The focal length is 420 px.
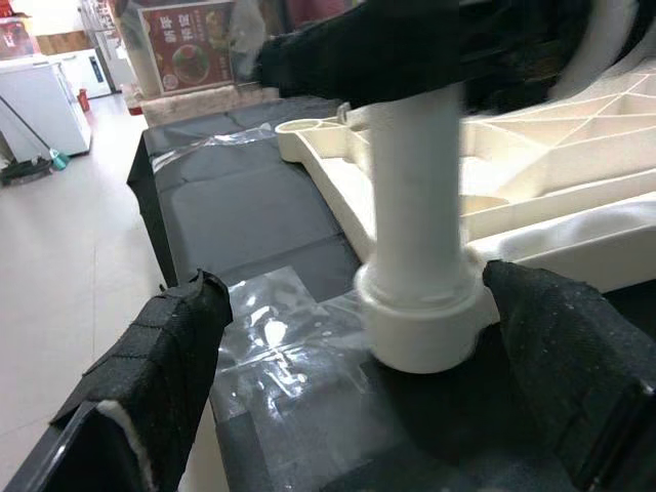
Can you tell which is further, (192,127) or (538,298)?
(192,127)

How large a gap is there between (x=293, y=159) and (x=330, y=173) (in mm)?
125

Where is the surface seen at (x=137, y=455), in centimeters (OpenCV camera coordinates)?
(-2.9, 3.1, 6.3)

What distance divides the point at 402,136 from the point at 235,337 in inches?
5.76

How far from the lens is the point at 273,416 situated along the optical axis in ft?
0.597

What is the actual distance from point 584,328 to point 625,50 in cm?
11.3

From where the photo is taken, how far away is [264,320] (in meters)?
0.239

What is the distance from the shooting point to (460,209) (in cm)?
16.2

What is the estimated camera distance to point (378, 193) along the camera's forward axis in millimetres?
160

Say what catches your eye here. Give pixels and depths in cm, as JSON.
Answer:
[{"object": "socket", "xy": [420, 318], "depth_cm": 16.8}]

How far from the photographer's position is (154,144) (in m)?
0.616

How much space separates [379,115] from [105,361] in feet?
0.363

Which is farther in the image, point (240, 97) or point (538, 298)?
point (240, 97)

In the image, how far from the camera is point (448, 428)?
16.5 cm

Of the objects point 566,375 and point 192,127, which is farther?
point 192,127

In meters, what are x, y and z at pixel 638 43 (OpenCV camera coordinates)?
(0.101, -0.067, 0.137)

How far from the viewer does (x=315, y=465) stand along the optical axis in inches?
6.27

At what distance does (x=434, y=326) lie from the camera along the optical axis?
0.170 metres
